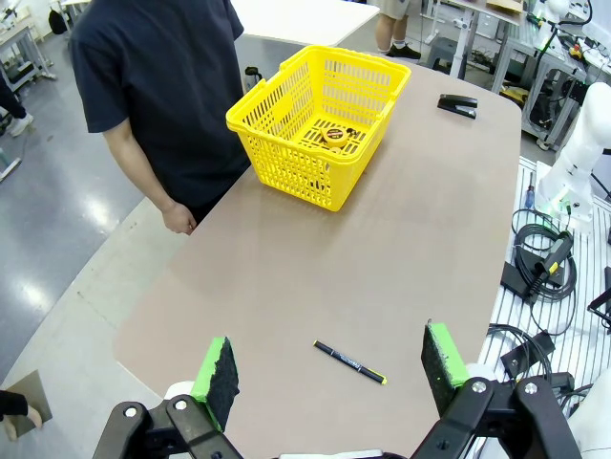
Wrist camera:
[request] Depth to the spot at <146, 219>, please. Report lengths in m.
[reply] The depth is 1.79 m.
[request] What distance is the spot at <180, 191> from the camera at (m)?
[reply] About 0.83 m from the camera.
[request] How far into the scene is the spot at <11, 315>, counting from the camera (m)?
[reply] It's roughly 1.46 m from the lens.
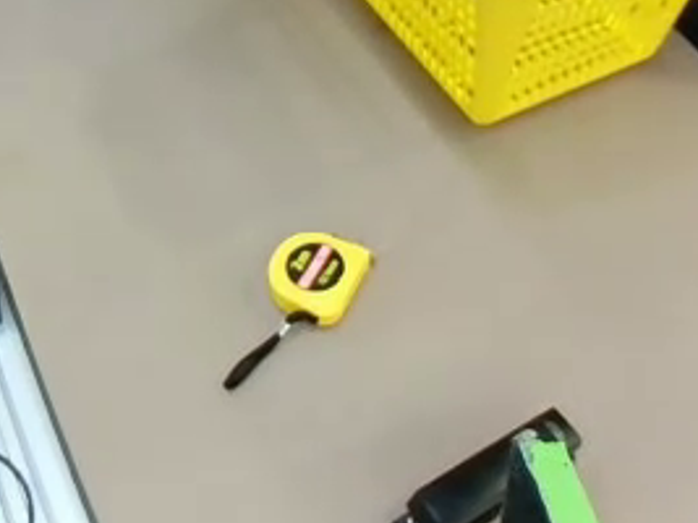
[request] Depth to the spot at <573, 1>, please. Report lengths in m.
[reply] The depth is 0.61 m.
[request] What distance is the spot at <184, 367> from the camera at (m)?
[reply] About 0.60 m from the camera.
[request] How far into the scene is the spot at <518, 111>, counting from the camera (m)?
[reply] It's roughly 0.73 m from the lens.
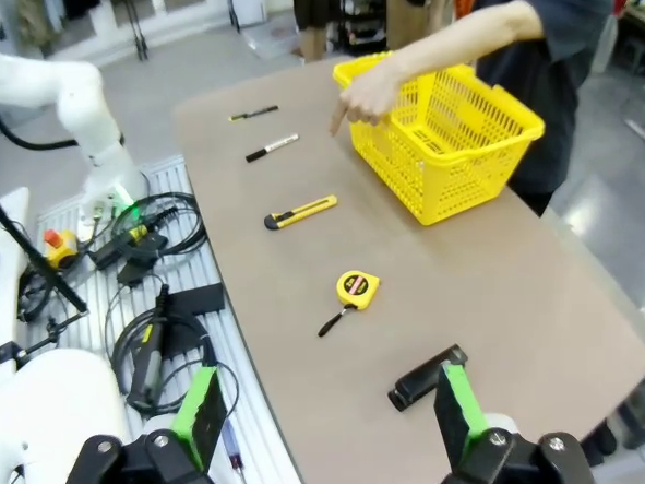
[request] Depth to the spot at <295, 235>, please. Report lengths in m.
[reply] The depth is 0.71 m.
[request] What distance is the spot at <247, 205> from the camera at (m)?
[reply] About 0.76 m from the camera.
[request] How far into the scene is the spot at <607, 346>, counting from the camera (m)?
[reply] It's roughly 0.52 m from the lens.
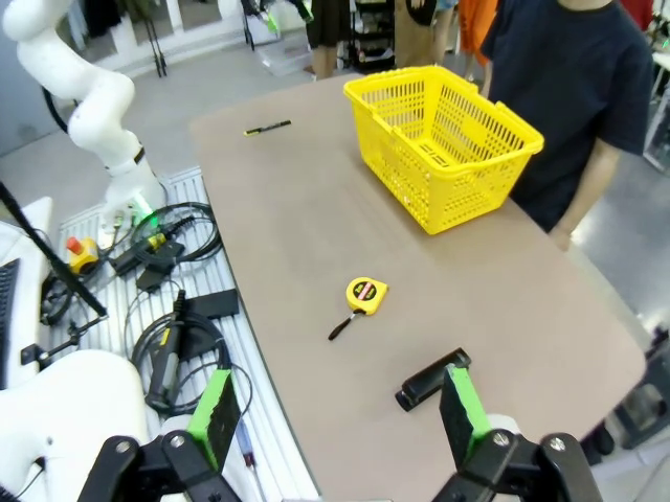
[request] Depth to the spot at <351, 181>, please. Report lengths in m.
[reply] The depth is 0.82 m.
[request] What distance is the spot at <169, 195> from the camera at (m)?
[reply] About 1.04 m from the camera.
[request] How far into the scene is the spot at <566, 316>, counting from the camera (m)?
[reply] It's roughly 0.58 m from the lens.
